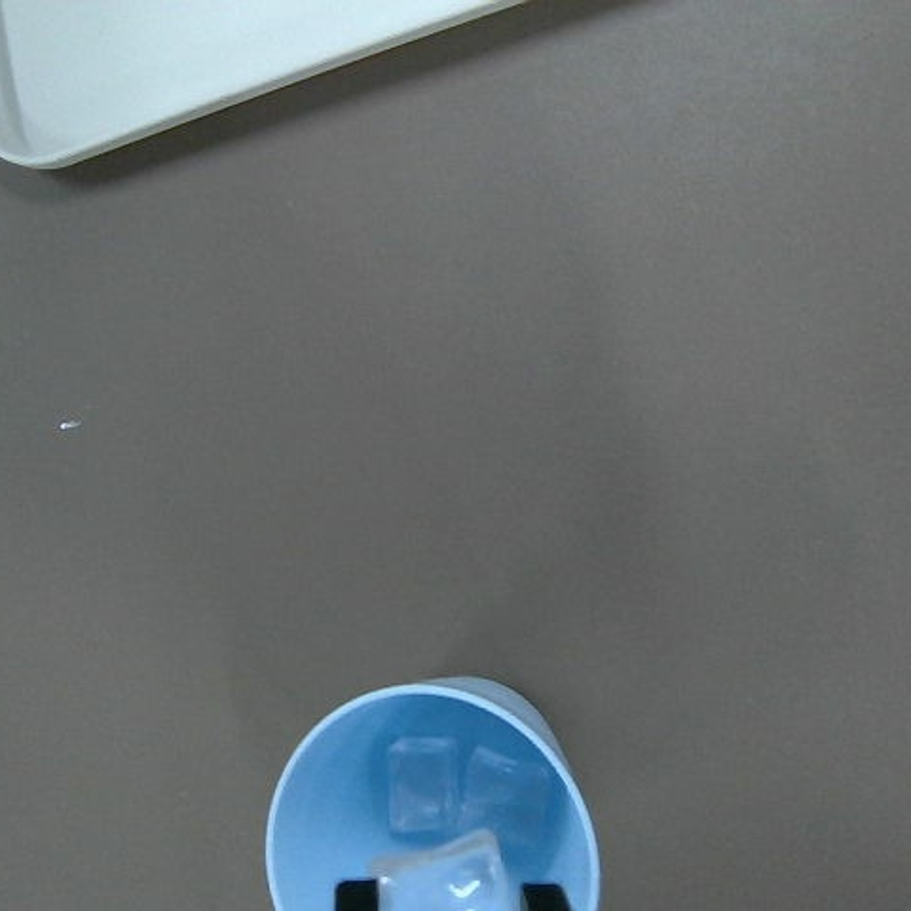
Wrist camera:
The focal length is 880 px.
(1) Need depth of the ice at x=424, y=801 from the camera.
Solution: About 27.3 centimetres.
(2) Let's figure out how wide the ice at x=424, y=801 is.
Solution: Maybe 2.1 centimetres.
